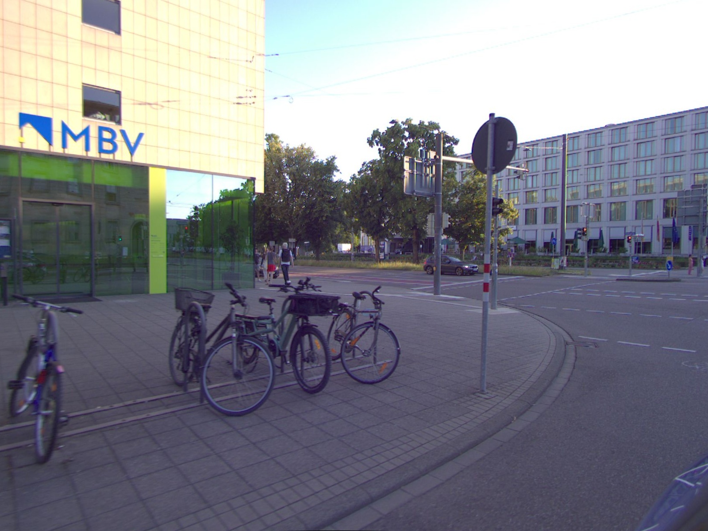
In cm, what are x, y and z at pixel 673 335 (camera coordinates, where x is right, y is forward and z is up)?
(597, 851, -126)

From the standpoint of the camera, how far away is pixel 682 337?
836 cm

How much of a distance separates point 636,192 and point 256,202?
62.8 meters

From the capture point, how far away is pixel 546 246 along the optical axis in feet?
264

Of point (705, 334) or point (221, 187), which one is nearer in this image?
point (705, 334)

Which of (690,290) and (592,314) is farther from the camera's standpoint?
(690,290)

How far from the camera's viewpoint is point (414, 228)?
169 ft

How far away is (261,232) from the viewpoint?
250 feet

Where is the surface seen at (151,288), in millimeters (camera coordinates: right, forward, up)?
(-6191, 13173, -670)

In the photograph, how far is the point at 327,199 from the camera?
6486cm

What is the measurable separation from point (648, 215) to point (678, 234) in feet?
29.3

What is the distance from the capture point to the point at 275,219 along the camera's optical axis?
73.8 meters

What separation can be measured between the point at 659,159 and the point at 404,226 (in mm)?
48600

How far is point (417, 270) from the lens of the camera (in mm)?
36570

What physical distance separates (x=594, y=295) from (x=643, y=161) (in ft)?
233

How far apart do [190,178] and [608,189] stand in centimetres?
8067

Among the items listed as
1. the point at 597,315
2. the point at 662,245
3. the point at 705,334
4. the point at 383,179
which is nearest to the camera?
the point at 705,334

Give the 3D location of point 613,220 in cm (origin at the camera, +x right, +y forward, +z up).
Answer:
(4422, 7693, 746)

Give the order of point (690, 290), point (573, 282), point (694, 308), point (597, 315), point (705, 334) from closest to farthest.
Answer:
point (705, 334) → point (597, 315) → point (694, 308) → point (690, 290) → point (573, 282)

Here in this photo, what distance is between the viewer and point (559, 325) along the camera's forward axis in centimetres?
985

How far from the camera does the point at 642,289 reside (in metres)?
19.0

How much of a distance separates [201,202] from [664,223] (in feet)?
254

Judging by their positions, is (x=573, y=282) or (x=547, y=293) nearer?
(x=547, y=293)
